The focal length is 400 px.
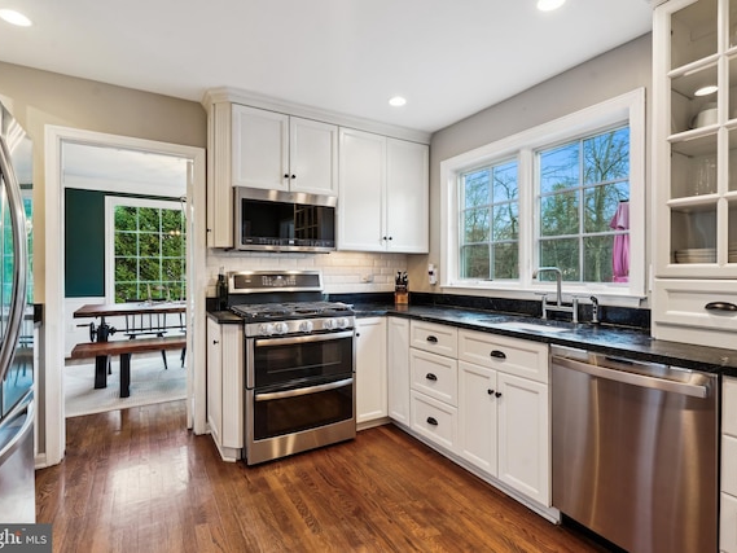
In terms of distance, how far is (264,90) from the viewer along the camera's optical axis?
284cm

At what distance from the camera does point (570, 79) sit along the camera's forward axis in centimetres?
249

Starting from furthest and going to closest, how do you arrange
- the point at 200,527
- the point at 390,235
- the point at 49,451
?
the point at 390,235, the point at 49,451, the point at 200,527

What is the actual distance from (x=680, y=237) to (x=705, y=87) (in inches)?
25.6

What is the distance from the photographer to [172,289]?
651cm

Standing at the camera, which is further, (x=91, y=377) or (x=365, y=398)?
(x=91, y=377)

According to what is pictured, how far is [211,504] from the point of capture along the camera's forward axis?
6.98 feet

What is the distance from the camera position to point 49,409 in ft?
8.55

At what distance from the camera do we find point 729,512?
1.31 m

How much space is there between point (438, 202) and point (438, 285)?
0.76 m

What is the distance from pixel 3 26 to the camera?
2127 mm

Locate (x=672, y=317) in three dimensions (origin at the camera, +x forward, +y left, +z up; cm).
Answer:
(175, -135, -18)

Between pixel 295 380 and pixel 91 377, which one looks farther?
pixel 91 377

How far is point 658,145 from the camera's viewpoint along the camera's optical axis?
5.96ft

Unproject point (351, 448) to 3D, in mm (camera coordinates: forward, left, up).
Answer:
(2792, 114, -1199)

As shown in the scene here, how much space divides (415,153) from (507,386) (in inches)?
92.6

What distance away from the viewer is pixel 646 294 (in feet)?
6.90

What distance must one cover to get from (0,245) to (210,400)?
2057 mm

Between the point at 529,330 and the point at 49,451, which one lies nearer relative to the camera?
the point at 529,330

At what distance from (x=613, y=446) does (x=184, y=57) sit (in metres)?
3.02

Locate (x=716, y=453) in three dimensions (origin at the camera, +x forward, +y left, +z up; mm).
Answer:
(1336, -1186, -603)

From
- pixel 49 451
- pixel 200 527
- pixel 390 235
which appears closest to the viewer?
pixel 200 527

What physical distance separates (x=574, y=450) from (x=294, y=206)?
7.92 ft
